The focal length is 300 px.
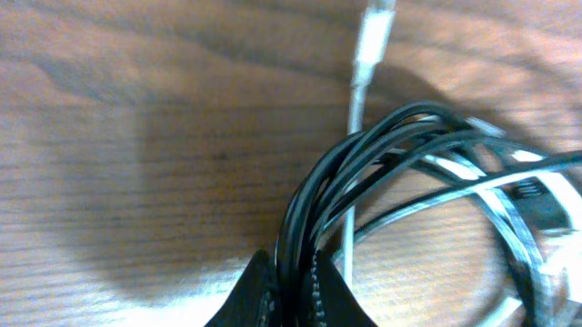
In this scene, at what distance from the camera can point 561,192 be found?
117 mm

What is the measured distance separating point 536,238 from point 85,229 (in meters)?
0.168

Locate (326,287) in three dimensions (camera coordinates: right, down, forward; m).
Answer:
(0.008, 0.029, 0.069)

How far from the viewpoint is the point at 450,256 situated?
117 mm

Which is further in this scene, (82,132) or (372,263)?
(372,263)

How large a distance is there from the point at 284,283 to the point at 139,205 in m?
0.051

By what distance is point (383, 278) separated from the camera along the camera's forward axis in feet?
0.367

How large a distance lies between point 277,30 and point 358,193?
60 millimetres

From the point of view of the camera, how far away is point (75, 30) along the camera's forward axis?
0.084 m

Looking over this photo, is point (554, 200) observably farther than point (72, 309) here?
Yes

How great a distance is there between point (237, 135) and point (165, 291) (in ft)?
0.187

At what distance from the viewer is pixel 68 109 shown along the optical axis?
86 mm

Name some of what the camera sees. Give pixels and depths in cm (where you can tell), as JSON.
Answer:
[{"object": "white plug", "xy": [373, 36], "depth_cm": 10.1}, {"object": "black strands", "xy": [313, 226]}]

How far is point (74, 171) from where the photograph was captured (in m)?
0.088

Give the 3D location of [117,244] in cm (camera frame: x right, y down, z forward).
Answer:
(-5.6, 2.6, 9.3)

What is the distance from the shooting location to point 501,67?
0.112 m

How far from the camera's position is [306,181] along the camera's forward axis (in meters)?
0.095

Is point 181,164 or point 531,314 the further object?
point 531,314
